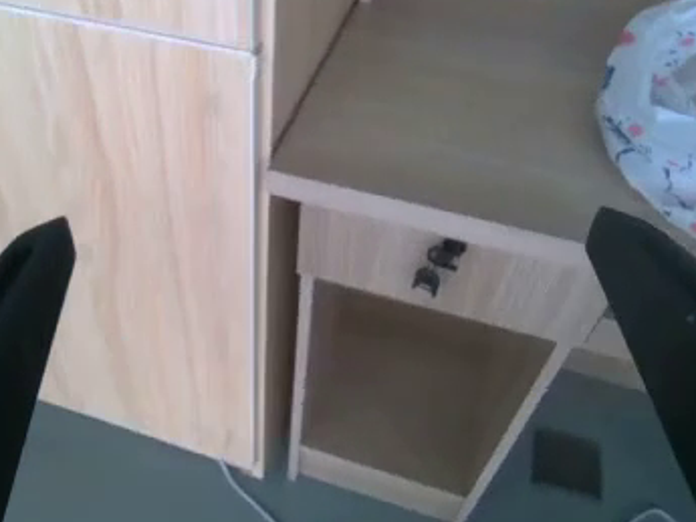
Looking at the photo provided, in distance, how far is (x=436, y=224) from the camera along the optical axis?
529mm

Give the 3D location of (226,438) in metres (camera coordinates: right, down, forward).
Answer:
(-0.162, 0.239, 0.875)

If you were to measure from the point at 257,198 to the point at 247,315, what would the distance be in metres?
0.159

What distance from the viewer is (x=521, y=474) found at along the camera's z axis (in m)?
1.031

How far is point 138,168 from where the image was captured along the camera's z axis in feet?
1.845

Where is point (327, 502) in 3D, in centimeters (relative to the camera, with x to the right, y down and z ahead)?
(-3.0, 35.8, 97.7)

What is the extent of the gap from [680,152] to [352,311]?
61.9 cm

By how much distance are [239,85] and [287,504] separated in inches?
27.05

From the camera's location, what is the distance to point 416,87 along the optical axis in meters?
0.624

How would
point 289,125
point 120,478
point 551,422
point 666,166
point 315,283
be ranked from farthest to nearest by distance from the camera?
point 551,422 > point 120,478 > point 315,283 > point 289,125 > point 666,166

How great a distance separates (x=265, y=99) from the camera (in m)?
0.506

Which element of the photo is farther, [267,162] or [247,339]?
[247,339]

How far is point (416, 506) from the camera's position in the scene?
0.970 m

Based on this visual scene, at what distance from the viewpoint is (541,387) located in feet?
2.246

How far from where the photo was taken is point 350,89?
2.010 feet

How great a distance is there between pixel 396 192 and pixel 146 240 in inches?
10.04

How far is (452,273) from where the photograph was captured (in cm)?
57.4

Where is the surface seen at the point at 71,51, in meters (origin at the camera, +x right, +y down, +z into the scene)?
(-0.214, -0.164, 0.491)

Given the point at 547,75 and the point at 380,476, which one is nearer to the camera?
the point at 547,75

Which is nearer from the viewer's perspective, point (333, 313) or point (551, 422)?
point (333, 313)

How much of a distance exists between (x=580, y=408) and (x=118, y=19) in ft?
3.053

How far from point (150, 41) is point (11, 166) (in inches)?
9.09

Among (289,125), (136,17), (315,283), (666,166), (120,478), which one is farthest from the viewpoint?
(120,478)
